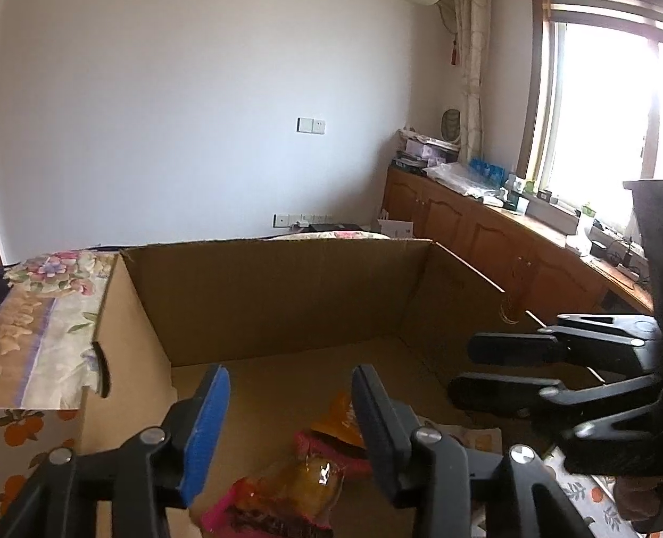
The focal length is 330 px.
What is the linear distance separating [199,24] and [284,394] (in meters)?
1.817

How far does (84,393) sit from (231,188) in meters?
1.824

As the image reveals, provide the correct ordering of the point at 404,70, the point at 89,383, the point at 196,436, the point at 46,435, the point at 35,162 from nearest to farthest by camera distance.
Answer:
the point at 196,436, the point at 46,435, the point at 89,383, the point at 35,162, the point at 404,70

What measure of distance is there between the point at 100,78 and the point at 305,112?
1.170 m

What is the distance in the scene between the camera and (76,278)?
743 millimetres

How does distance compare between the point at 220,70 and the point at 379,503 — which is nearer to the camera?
the point at 379,503

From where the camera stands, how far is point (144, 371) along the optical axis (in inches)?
7.48

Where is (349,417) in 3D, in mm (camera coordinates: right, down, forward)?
(18, 122, 251)

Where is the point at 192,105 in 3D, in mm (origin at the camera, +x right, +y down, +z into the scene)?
(-702, -883, 1466)

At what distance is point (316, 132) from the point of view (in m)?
1.841

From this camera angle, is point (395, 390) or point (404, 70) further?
point (404, 70)

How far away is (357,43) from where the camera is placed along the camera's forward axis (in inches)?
65.29

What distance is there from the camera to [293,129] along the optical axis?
1776 mm

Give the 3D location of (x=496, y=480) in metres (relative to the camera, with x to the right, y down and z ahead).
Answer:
(0.043, 0.051, 0.061)

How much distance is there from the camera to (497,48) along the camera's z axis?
1526 millimetres

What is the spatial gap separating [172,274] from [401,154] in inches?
81.48

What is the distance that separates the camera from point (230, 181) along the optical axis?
69.39 inches

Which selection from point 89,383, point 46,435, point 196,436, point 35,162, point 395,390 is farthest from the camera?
point 35,162

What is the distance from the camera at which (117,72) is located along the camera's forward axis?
1.183 metres

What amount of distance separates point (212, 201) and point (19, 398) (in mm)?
1562

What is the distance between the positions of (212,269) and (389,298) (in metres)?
0.189

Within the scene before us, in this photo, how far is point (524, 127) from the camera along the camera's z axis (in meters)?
1.553

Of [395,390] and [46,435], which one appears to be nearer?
[46,435]
